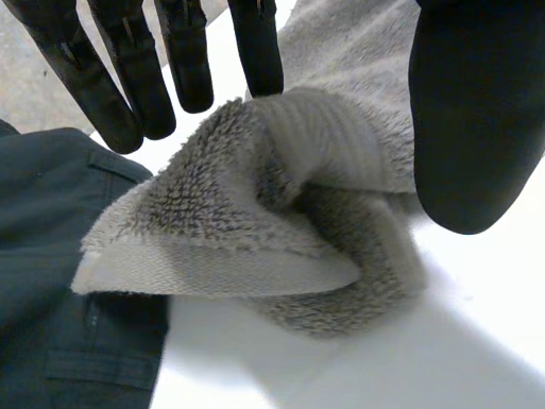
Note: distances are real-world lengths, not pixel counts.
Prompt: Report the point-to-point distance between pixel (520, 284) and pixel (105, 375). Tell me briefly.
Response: Looks like 0.188 metres.

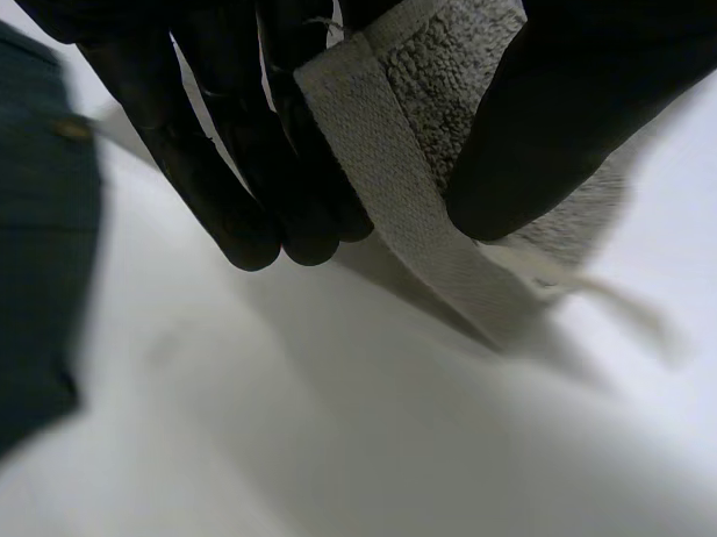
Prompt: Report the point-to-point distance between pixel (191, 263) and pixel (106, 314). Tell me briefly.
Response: Looks like 0.048 metres.

